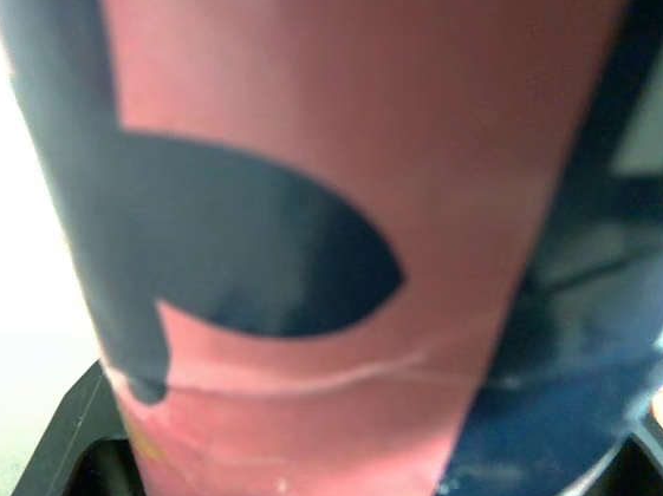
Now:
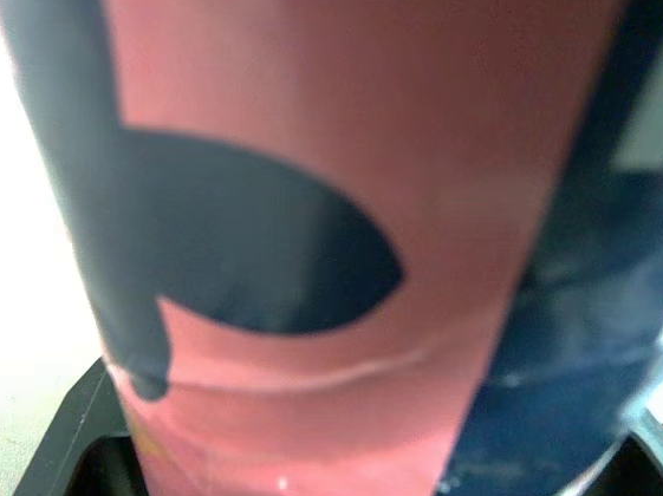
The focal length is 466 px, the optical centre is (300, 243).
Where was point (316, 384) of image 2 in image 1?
moved
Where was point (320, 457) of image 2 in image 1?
moved
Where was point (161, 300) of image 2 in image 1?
moved
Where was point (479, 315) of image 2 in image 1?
moved
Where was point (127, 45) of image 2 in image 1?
moved
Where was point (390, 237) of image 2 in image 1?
moved
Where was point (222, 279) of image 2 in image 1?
moved
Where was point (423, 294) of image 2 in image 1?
moved
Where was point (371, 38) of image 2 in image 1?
moved
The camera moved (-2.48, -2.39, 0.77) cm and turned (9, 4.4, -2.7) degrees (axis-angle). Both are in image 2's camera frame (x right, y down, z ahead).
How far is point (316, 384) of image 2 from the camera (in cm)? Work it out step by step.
Same point in image 1: it moved, so can't triangulate
Estimated depth ≈ 5.1 cm
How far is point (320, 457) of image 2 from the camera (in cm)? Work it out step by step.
Same point in image 1: it moved, so can't triangulate
Estimated depth ≈ 5.4 cm
